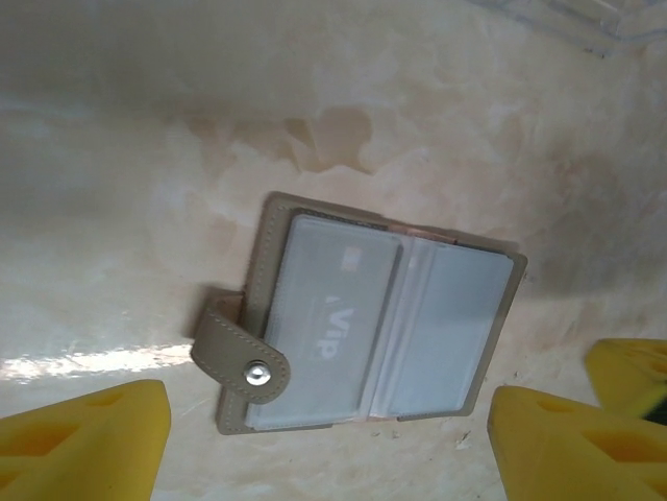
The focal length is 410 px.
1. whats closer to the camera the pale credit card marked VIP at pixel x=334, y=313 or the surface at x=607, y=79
The pale credit card marked VIP at pixel x=334, y=313
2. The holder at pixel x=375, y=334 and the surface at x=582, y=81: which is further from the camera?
The surface at x=582, y=81
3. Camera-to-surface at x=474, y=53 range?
0.190m
